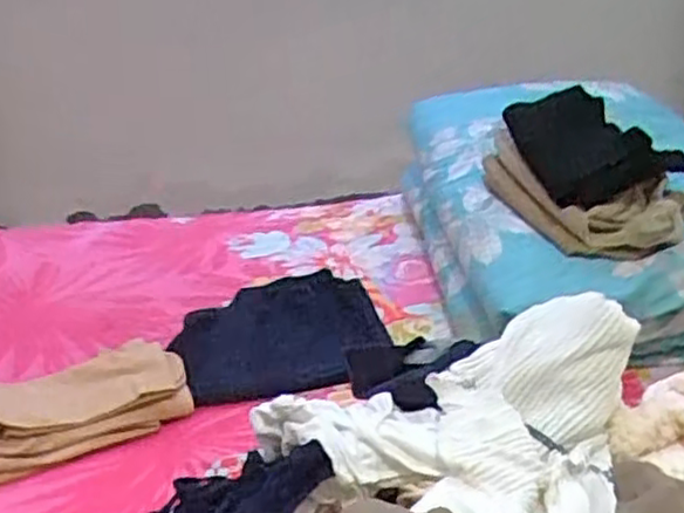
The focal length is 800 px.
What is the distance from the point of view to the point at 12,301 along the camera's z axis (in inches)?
45.28

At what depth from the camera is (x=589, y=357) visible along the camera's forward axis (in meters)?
0.747

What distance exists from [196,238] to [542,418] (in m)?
0.779

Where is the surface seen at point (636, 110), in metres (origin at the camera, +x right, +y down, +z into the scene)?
(0.417, -0.207, 1.144)

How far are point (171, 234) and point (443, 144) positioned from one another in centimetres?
48.6

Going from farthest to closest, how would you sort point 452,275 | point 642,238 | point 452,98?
point 452,98
point 452,275
point 642,238

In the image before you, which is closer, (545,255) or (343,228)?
(545,255)

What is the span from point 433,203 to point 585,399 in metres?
0.517

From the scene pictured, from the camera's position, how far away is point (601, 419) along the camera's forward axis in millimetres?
745

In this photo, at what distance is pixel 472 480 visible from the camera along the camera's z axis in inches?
26.63

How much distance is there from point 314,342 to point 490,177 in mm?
343

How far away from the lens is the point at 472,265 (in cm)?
104.2

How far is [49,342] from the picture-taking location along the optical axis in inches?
42.47

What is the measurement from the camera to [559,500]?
0.672 meters

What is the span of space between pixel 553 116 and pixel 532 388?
48.7 centimetres

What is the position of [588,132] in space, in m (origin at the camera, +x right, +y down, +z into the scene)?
(0.329, -0.165, 1.075)

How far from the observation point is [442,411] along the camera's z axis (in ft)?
2.510

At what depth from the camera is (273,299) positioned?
111.6 centimetres

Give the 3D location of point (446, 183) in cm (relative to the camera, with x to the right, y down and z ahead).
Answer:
(15.6, -10.9, 119.1)

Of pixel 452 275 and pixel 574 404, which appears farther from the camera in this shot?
pixel 452 275

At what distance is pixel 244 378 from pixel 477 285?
31.5 centimetres

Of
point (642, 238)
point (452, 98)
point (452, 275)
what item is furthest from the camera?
point (452, 98)

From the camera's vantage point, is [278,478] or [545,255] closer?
[278,478]
